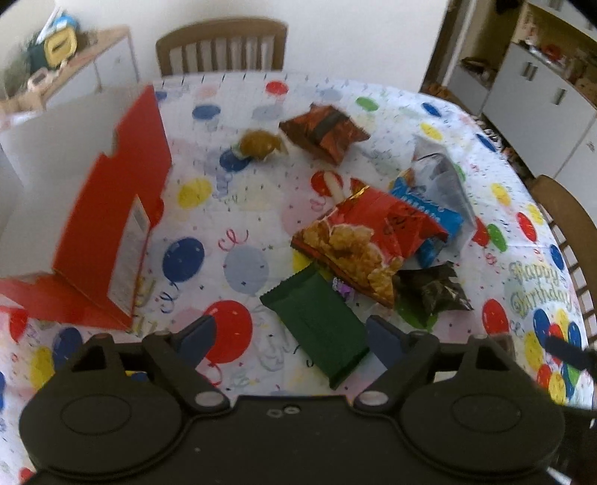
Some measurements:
1. Tell me the width of the green packet in the real world.
44 millimetres
